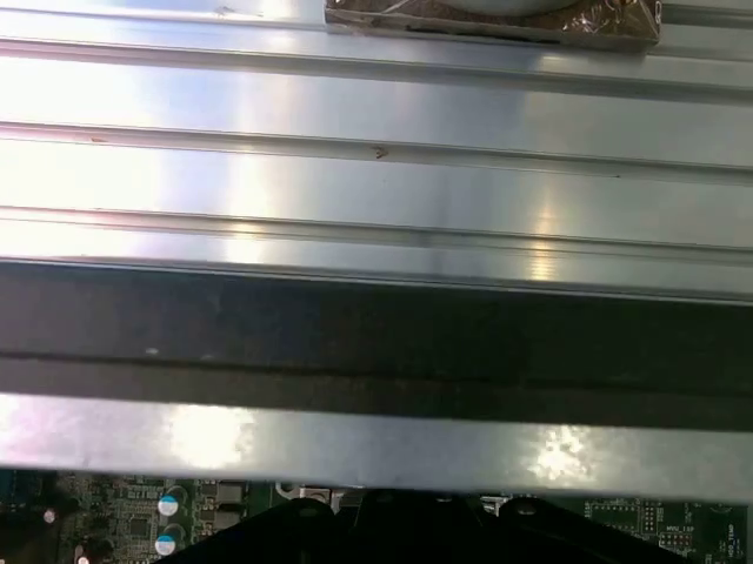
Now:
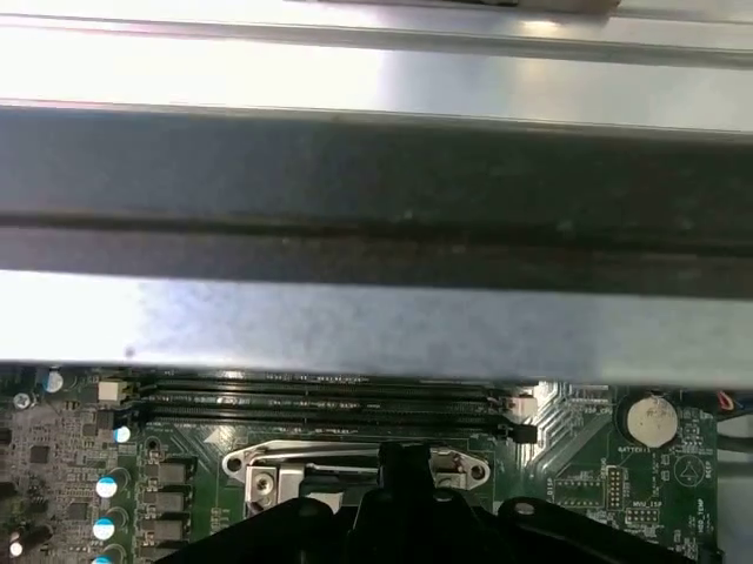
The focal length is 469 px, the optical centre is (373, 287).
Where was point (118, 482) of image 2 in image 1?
[178, 501]
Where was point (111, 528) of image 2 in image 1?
[171, 544]
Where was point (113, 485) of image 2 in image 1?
[174, 504]
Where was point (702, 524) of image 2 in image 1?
[733, 549]
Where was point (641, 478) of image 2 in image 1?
[674, 506]
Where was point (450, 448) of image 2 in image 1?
hidden
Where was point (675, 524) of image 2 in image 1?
[707, 548]
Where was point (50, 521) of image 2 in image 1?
[111, 535]
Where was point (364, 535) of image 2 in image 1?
on the gripper
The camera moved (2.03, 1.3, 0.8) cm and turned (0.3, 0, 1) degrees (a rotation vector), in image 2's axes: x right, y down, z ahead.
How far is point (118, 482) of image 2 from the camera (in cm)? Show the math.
Match in image 1: (178, 501)
Lens distortion: small
Corrected for the turn = (178, 501) rotated by (-0.3, 0, -1) degrees = (181, 507)
Shift in x = 181 − 118 = 63 px
Pixels from centre = 181 − 373 = -192 px
Depth = (focal length × move right − pixels from centre × move ahead) ÷ shift = (469 × 2.03 − (-192) × 0.8) ÷ 63 = (952.07 − (-153.6)) ÷ 63 = 1105.67 ÷ 63 = 17.6 cm
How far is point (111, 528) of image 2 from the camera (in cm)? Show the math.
Match in image 1: (171, 544)
Lens distortion: small
Corrected for the turn = (171, 544) rotated by (-0.3, 0, -1) degrees = (175, 551)
Shift in x = 175 − 111 = 64 px
Pixels from centre = 175 − 373 = -198 px
Depth = (focal length × move right − pixels from centre × move ahead) ÷ shift = (469 × 2.03 − (-198) × 0.8) ÷ 64 = (952.07 − (-158.4)) ÷ 64 = 1110.47 ÷ 64 = 17.4 cm
